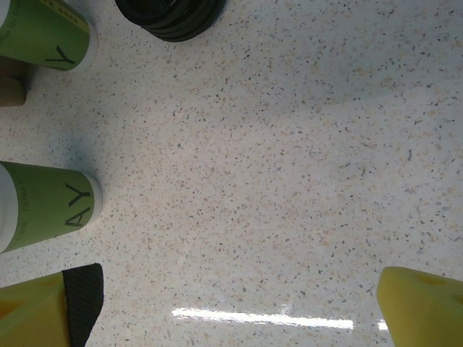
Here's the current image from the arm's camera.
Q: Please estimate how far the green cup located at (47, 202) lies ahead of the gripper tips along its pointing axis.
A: I'd say 13.6 cm.
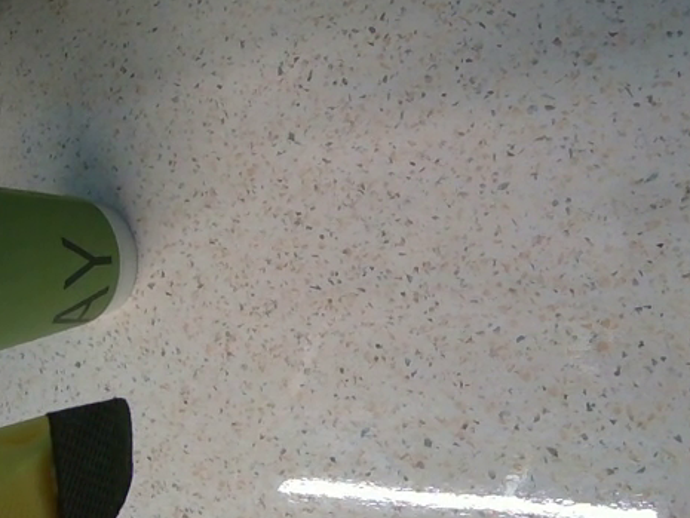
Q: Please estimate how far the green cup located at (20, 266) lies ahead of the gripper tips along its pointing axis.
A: I'd say 13.4 cm.
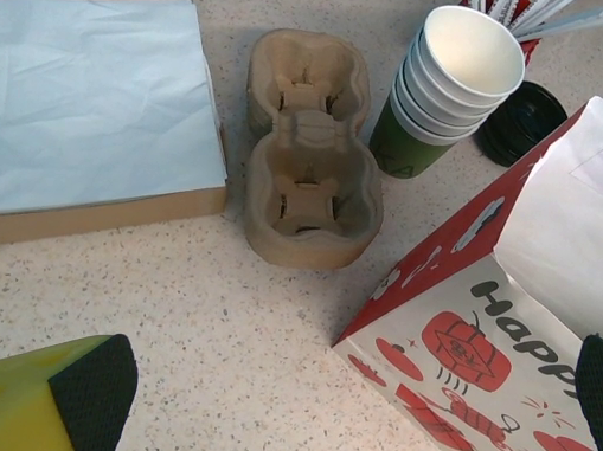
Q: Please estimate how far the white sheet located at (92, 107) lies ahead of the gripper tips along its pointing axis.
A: I'd say 28.4 cm.
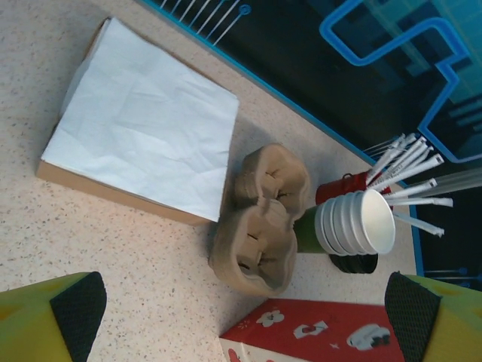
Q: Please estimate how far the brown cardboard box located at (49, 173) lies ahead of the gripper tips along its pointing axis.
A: I'd say 19.8 cm.
